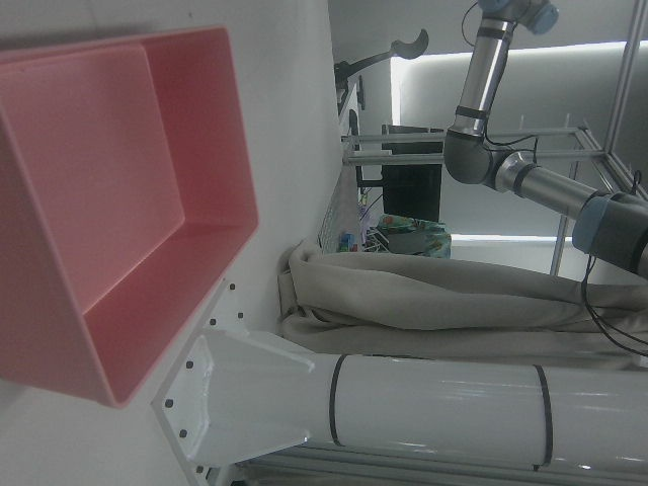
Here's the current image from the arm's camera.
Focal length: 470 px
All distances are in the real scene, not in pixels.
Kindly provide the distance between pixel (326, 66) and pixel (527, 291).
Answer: 940 mm
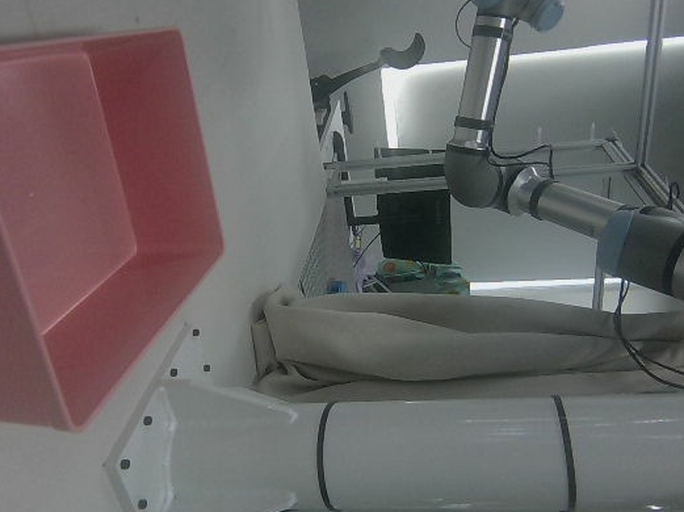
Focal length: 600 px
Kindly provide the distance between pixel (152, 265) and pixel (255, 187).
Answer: 525 mm
